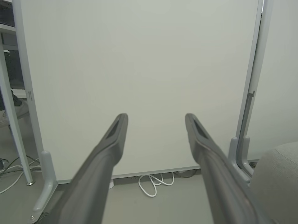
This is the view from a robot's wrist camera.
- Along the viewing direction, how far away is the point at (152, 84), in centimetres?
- approximately 67.5 centimetres
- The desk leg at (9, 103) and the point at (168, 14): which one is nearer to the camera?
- the point at (168, 14)
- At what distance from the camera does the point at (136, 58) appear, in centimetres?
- approximately 63.4 centimetres
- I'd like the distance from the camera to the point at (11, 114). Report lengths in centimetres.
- approximately 77.4 centimetres
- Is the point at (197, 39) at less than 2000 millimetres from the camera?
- yes
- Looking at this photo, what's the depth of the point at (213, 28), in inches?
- approximately 24.6 inches
